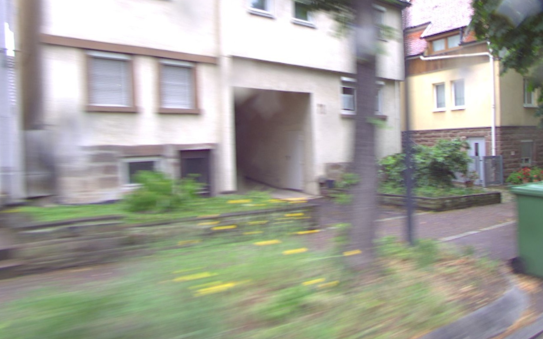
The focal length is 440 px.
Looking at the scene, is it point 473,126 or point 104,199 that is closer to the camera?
point 104,199

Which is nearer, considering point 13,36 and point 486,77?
point 13,36

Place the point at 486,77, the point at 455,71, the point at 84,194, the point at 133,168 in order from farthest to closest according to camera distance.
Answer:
the point at 455,71 > the point at 486,77 > the point at 133,168 > the point at 84,194

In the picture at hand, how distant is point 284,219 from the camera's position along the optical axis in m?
7.70

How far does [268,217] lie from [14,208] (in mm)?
3880

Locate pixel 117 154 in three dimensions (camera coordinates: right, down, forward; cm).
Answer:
(-328, -30, 944)

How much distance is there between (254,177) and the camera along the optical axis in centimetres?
1687

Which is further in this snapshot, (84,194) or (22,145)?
(84,194)

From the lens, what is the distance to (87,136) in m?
9.05

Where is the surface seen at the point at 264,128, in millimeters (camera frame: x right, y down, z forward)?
(-251, -1442, 16049)

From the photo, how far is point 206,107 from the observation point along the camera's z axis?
35.7ft

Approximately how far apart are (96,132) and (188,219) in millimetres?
3827

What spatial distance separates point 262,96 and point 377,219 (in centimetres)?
808

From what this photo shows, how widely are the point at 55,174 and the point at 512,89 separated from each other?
1831cm

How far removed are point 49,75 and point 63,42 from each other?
680 mm

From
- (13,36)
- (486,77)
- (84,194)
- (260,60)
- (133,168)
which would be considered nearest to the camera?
(13,36)

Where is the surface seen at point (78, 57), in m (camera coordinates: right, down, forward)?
(-3.88, -2.19, 8.90)

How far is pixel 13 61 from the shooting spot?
791 cm

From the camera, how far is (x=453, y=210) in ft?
35.2

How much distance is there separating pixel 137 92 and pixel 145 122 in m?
0.67

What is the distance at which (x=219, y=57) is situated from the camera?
10965mm

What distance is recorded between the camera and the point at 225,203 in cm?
847

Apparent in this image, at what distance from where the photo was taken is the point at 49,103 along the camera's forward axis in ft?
28.2
